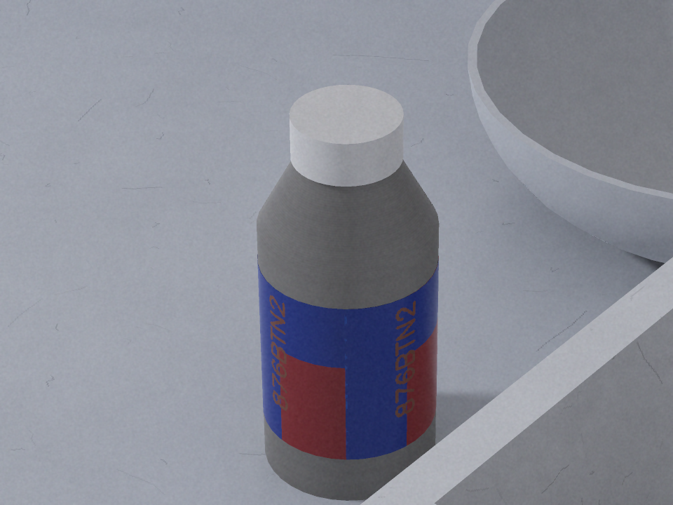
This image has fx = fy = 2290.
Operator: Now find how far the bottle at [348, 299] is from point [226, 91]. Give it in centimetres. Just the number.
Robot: 24.0
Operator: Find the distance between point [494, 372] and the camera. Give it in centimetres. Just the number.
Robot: 69.2
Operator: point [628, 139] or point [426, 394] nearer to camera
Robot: point [426, 394]
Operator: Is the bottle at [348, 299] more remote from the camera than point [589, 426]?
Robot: yes
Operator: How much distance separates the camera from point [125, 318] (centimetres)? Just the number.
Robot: 71.7
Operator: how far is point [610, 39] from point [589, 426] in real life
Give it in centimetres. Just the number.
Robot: 32.7
